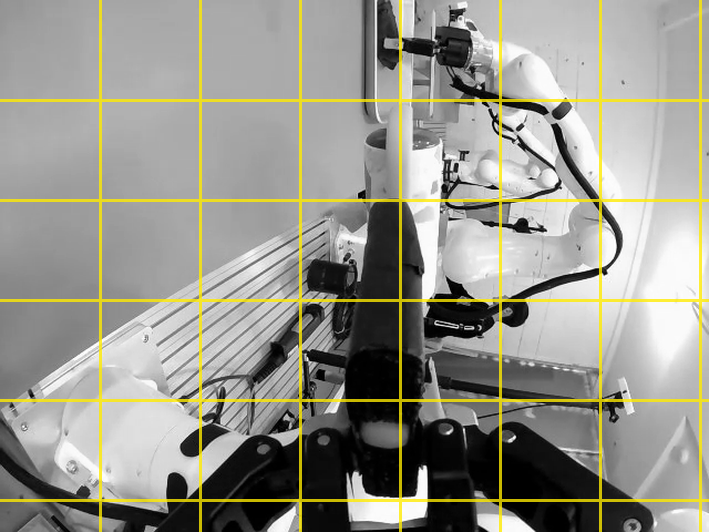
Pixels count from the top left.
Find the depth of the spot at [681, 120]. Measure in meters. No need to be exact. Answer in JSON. {"result_m": 2.5}
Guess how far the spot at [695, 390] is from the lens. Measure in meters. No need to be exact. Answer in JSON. {"result_m": 2.1}
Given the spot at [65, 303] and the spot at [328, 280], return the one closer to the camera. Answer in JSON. {"result": "spot at [65, 303]"}
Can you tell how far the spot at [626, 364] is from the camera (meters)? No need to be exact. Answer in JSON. {"result_m": 3.4}
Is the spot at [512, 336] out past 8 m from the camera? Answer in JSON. {"result": false}
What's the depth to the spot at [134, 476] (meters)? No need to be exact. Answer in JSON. {"result_m": 0.3}
